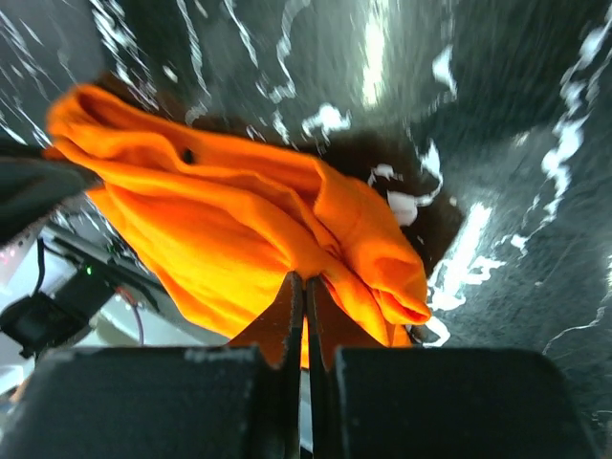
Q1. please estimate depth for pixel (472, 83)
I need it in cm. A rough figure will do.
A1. 11

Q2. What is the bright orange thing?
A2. A crumpled cloth

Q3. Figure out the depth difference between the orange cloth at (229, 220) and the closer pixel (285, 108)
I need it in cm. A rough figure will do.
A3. 4

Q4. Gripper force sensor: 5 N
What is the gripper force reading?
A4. 5 N

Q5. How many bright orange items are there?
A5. Just one

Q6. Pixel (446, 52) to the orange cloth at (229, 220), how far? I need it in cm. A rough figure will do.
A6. 13

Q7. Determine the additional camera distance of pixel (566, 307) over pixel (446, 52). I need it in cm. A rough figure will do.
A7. 5

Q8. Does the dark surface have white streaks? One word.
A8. Yes

